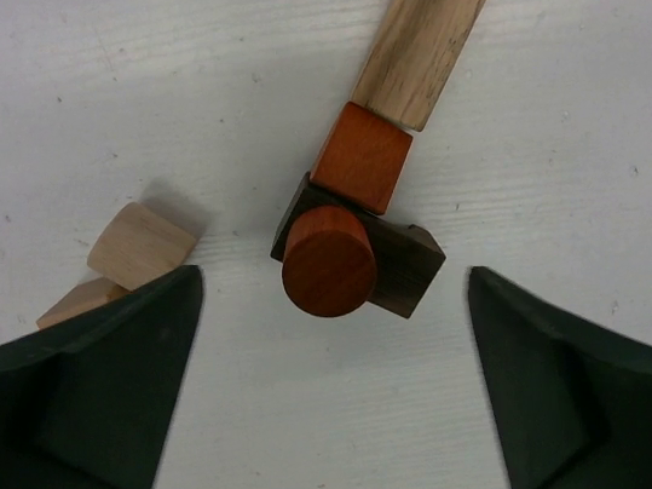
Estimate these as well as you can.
Spatially speaking, is the tan bar @ <422, 33> on the right-hand side of the gripper?
[a] No
[b] Yes
b
Looking at this wrist camera image, in which direction, left or right, would the dark brown block @ <407, 269> have to be shifted to sit in line with the gripper?
[a] left
[b] right
a
Which side should the gripper move toward to decrease its distance from the orange cube @ <362, 157>?
[a] right
[b] left
a
with the orange cube @ <362, 157> as reference, is the wood block tower @ <328, 262> up or down in the image
[a] down
[b] up
a
The orange cube @ <362, 157> doesn't move. Which direction in the frame, up or down, does the tan bar @ <422, 33> have to travel to reach it?
[a] up
[b] down
b
